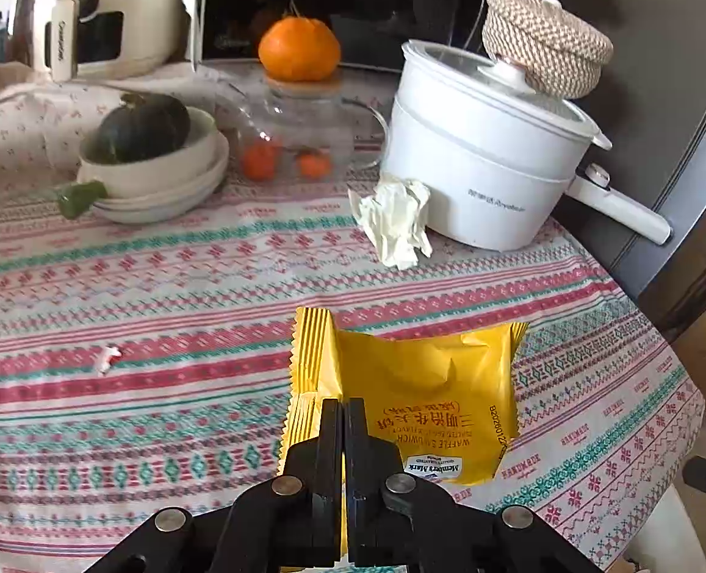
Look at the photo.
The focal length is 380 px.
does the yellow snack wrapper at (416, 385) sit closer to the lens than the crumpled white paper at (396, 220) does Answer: yes
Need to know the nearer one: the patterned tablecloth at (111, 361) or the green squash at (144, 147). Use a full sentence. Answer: Of the patterned tablecloth at (111, 361) and the green squash at (144, 147), nearest the camera position is the patterned tablecloth.
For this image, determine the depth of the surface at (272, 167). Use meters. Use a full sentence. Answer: From the viewpoint of this photo, the surface at (272, 167) is 0.384 meters away.
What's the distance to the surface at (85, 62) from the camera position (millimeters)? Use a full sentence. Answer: From the viewpoint of this photo, the surface at (85, 62) is 331 millimeters away.
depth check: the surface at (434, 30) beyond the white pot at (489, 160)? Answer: yes
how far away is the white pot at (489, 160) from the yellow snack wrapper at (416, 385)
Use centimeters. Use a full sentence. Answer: The 3D distance between the yellow snack wrapper at (416, 385) and the white pot at (489, 160) comes to 24.0 centimeters.
